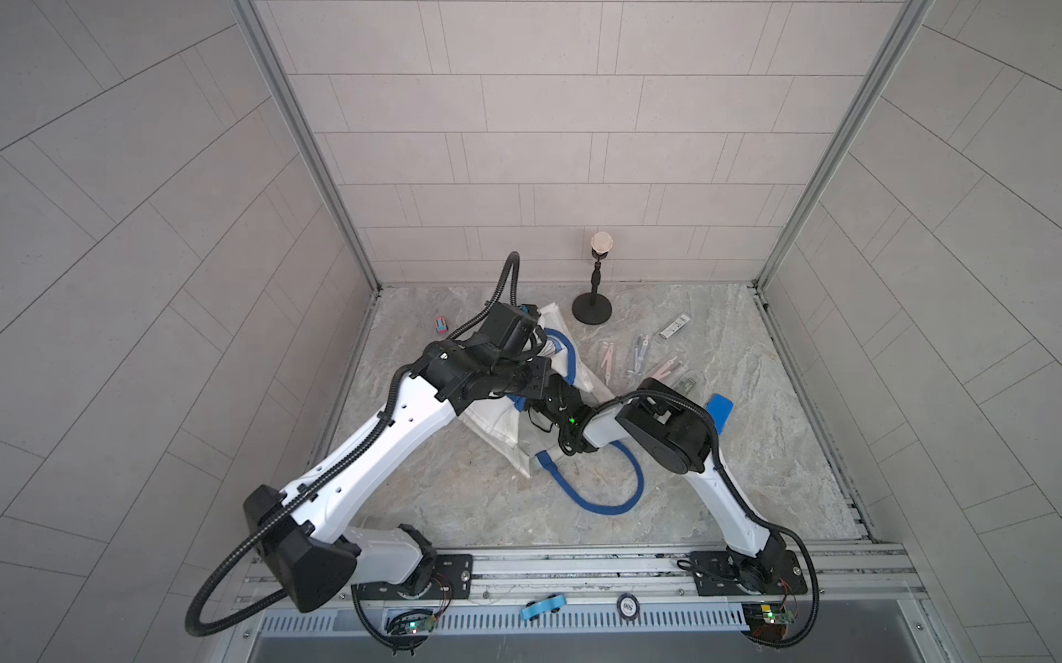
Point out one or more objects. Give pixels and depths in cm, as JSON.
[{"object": "round black badge", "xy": [628, 604], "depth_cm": 71.3}, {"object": "black stand with pink ball", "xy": [593, 307], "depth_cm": 115.2}, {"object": "blue tape piece", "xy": [557, 600], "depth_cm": 69.5}, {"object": "aluminium rail frame", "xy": [864, 578], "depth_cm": 74.5}]
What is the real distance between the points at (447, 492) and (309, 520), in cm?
48.7
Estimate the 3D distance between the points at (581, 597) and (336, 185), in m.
1.043
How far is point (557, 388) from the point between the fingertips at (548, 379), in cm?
6.1
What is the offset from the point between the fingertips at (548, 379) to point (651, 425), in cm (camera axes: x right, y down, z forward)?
15.1, 4.7, -12.9
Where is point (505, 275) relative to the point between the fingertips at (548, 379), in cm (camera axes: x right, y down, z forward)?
-5.8, -16.9, -17.7
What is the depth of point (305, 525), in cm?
38.2
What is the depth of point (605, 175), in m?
0.998
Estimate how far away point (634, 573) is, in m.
0.757
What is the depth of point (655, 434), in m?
0.588
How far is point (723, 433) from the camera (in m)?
0.922
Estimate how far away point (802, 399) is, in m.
0.998
